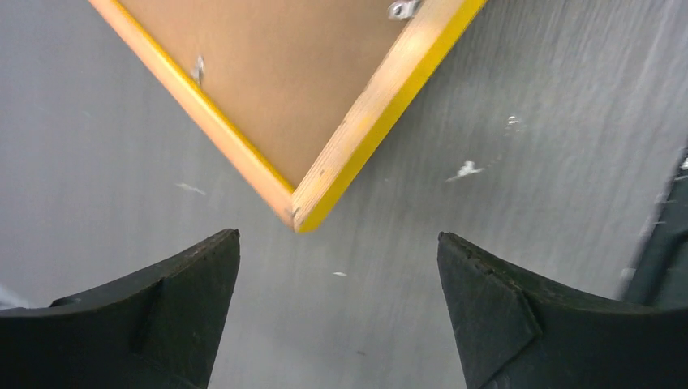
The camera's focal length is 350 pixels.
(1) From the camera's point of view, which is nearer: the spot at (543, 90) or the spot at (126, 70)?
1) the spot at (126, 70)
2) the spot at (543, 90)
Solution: 2)
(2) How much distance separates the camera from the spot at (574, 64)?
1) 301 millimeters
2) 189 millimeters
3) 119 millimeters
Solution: 2)
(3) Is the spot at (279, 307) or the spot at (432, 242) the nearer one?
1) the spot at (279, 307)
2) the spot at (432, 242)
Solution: 2)
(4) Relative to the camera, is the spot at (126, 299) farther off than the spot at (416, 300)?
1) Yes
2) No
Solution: 2)
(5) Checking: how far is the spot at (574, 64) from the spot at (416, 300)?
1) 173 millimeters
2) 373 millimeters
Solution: 1)
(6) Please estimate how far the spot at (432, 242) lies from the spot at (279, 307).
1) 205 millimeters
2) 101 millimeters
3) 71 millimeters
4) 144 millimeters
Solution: 4)
